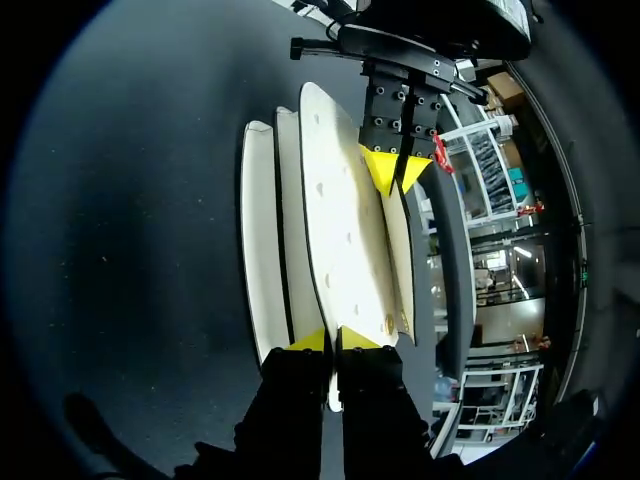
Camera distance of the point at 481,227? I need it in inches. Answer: It's about 84 in away.
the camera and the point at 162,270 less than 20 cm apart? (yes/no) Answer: Yes
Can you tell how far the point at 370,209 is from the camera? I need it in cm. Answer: It's 17 cm away.
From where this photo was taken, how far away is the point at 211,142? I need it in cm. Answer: Looks like 12 cm.
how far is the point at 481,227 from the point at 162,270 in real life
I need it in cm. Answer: Roughly 283 cm.
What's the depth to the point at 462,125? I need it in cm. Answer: I'd say 230 cm.
